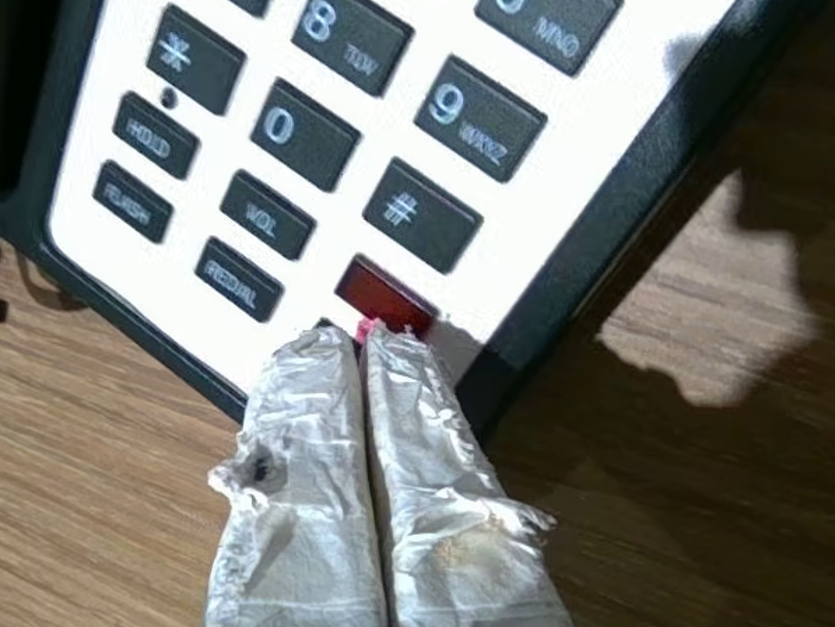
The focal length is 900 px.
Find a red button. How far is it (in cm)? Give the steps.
Position in the image: (369, 291)
Opposite edges: (345, 273), (427, 332)
Apparent size = √((427 - 345)² + (332 - 273)²) = 101 px
Actual size ≈ 1.4 cm
Depth = focal length · actual size / apparent size = 900 · 1.4 / 101 = 12.5 cm
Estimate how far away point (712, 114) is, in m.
0.10
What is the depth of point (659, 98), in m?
0.10
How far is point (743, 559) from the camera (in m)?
0.14
